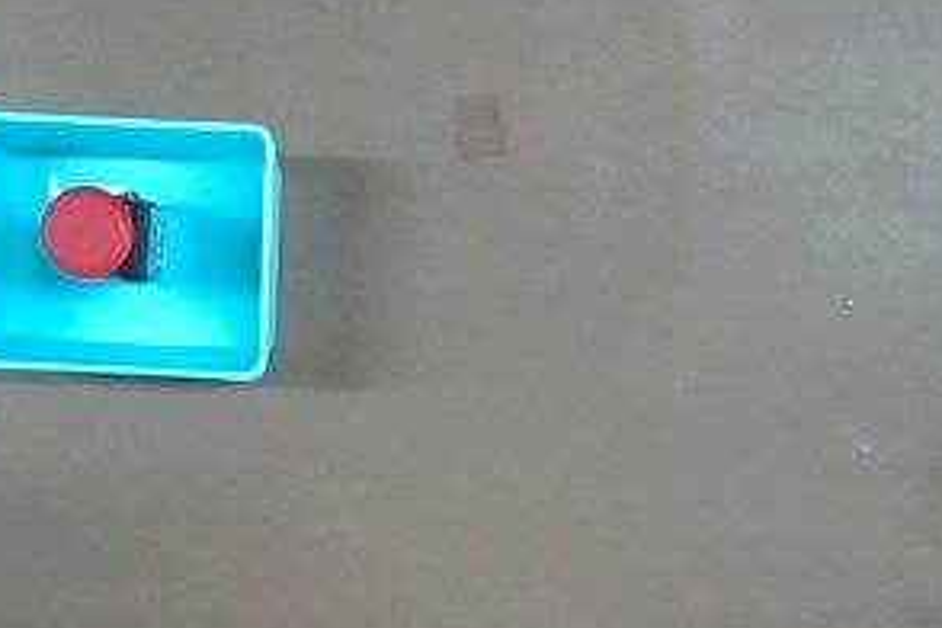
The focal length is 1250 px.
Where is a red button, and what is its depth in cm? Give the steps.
Position in the image: (88, 229)
Edge pixels: (88, 187), (88, 277)
Apparent size = 277 - 187 = 90 px
Real size ~ 3.7 cm
Depth = focal length * real size / apparent size = 1250 * 3.7 / 90 = 51.4 cm
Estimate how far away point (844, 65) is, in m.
0.590
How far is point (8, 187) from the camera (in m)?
0.578
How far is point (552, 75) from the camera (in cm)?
58.8
